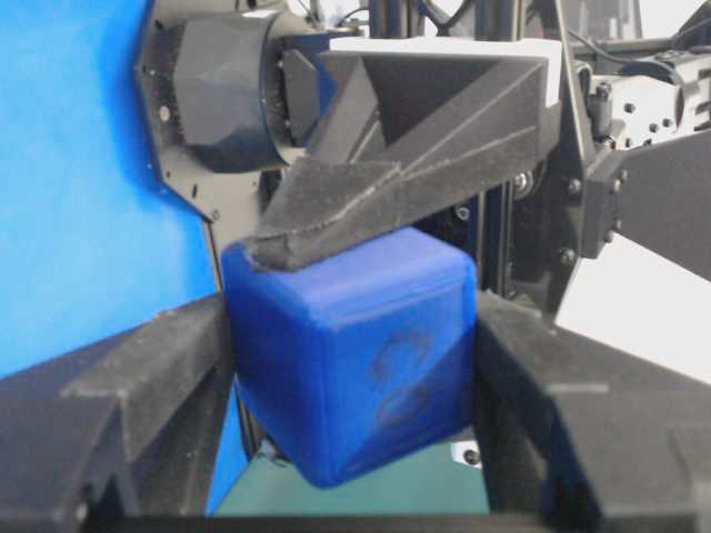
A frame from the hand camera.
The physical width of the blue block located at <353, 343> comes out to 4.7 cm.
